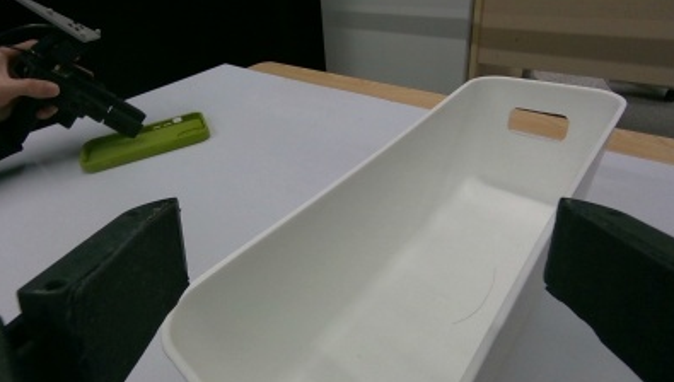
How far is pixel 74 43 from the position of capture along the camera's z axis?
40.7cm

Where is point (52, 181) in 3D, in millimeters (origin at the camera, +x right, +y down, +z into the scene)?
(-323, -11, 411)

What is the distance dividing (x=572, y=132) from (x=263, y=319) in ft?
0.79

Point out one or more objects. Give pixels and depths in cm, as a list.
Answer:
- empty bin (446, 237): 27.8 cm

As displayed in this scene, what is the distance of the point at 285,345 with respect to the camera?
7.71 inches

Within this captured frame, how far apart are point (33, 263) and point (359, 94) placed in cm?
41.4

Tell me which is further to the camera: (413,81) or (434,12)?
(413,81)

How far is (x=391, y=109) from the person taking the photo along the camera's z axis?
0.48m

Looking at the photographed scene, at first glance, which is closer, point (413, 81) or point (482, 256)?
point (482, 256)

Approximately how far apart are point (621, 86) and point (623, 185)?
1891 millimetres

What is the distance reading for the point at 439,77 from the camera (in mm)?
1539

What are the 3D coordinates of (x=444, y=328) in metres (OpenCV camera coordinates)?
(0.063, 0.080, 0.218)

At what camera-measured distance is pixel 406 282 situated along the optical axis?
0.813ft

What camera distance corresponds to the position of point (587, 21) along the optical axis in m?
1.18

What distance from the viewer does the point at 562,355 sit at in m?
0.20

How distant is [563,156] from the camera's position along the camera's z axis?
0.27 m

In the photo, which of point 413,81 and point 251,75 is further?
point 413,81

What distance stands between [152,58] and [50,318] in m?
1.22
